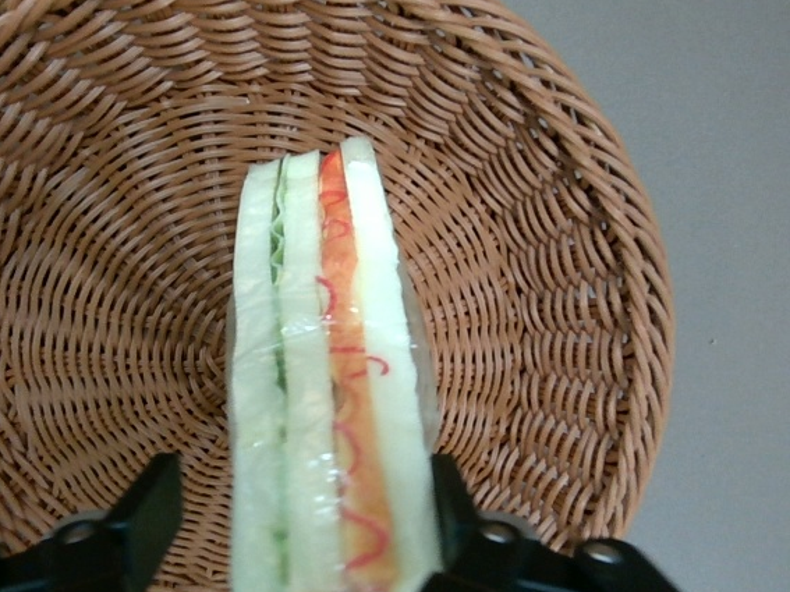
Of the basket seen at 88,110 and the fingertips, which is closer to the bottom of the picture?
the fingertips
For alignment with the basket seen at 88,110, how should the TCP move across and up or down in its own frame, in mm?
83 to the left, 117 up
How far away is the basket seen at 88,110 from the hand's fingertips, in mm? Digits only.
154
